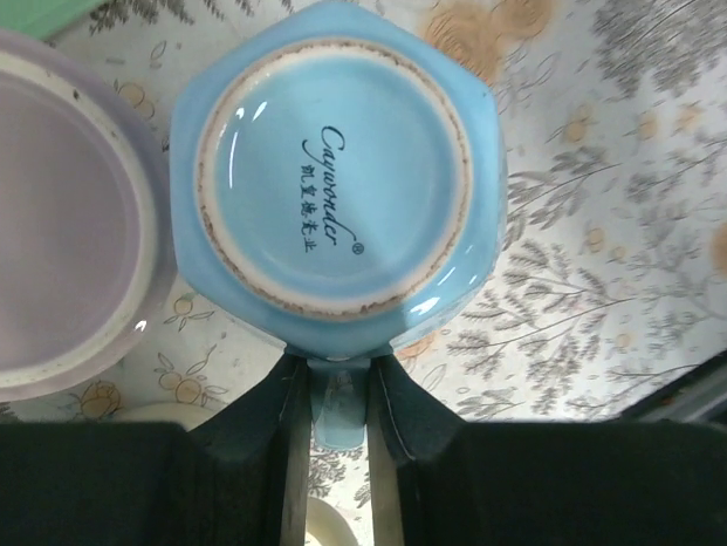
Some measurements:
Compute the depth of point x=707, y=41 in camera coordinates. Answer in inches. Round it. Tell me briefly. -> It's 11 in away.
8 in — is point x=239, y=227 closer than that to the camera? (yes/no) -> Yes.
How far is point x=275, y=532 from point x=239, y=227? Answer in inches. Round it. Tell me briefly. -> Approximately 2 in.
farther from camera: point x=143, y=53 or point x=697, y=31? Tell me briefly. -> Point x=697, y=31, it's more distant.
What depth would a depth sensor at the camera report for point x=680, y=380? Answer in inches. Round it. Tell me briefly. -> That's 13 in.
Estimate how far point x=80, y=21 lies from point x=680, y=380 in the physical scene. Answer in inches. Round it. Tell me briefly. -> About 15 in apart.
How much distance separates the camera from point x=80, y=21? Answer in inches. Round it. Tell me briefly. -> Somewhere near 8 in.
